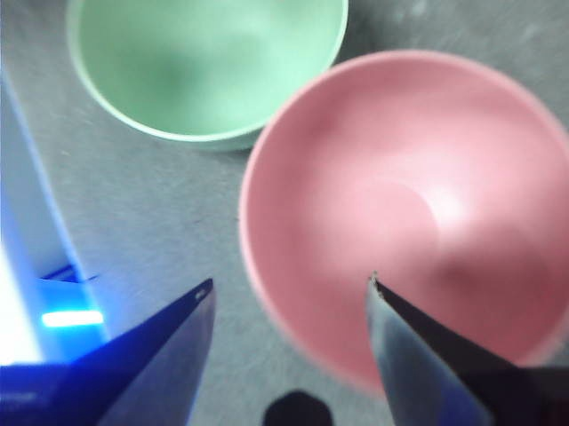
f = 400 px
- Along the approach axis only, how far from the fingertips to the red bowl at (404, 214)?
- about 108mm
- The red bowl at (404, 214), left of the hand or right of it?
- right
